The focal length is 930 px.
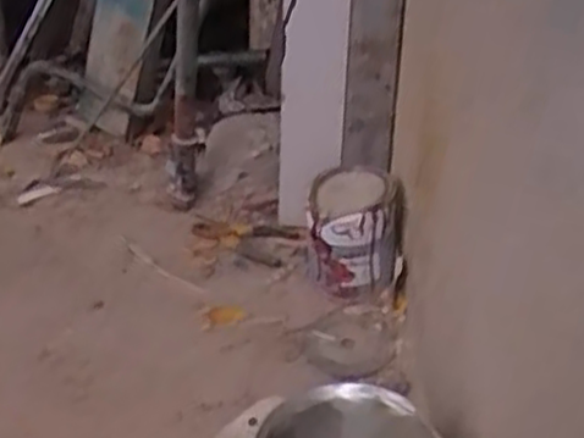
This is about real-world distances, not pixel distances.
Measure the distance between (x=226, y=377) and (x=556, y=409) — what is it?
54.0 cm

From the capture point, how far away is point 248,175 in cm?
132.7

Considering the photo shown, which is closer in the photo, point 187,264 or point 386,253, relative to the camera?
point 386,253

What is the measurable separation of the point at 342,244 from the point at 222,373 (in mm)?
206

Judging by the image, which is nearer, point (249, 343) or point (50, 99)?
point (249, 343)

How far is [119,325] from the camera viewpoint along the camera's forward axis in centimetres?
110.7

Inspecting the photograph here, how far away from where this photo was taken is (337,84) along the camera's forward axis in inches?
46.65

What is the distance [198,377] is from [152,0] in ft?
1.97

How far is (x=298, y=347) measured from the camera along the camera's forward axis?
107.3cm

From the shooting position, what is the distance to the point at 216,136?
54.31 inches

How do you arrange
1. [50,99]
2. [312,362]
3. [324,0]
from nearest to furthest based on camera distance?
[312,362] < [324,0] < [50,99]

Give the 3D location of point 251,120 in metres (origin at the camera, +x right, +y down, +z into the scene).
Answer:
(-0.061, -0.148, 1.384)

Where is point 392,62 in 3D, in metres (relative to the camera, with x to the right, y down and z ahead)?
(0.123, -0.191, 1.134)

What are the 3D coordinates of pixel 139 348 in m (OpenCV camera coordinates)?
(-0.176, 0.149, 1.072)

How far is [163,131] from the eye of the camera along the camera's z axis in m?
1.48

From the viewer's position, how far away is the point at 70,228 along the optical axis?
1.29 meters

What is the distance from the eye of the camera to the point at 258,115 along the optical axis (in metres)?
1.38

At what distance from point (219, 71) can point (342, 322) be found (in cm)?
68.4

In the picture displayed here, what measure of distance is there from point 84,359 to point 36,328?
0.08 metres

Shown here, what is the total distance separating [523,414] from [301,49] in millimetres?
707

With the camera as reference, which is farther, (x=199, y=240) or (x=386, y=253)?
(x=199, y=240)

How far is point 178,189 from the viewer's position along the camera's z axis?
1315 mm

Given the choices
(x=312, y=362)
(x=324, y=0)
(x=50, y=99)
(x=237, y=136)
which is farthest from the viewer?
(x=50, y=99)
